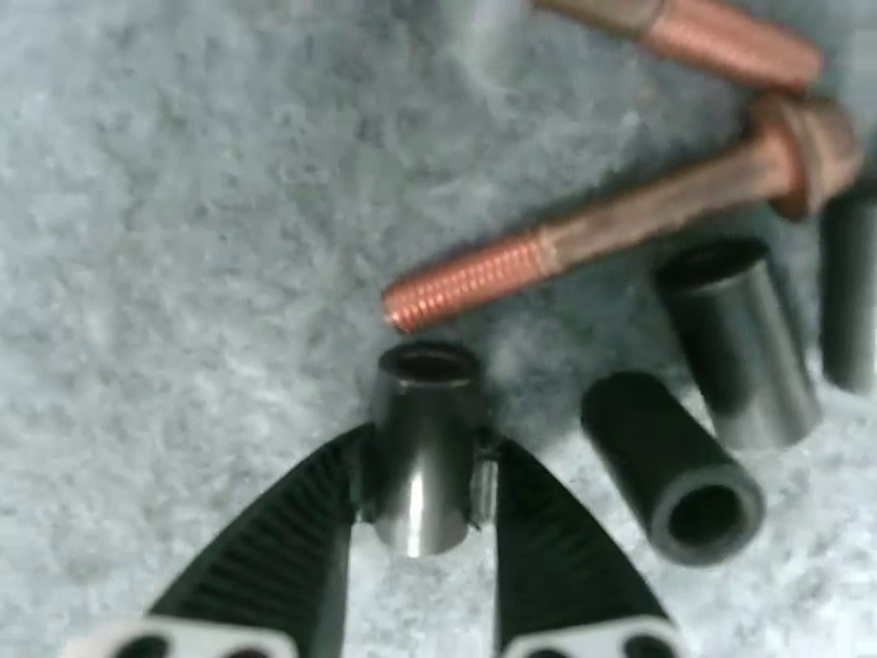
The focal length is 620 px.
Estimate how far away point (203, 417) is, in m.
0.138
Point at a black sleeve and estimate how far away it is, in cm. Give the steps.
Position in the image: (424, 425)
Opposite edges: (363, 447), (493, 451)
Apparent size = √((493 − 363)² + (451 − 447)²) = 130 px
Actual size ≈ 2.5 cm
Distance from the camera = focal length × actual size ÷ apparent size = 620 × 2.5 ÷ 130 = 11.9 cm
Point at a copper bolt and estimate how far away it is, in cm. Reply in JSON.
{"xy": [604, 241], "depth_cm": 11.2}
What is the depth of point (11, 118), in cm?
11.4
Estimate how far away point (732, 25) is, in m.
0.101
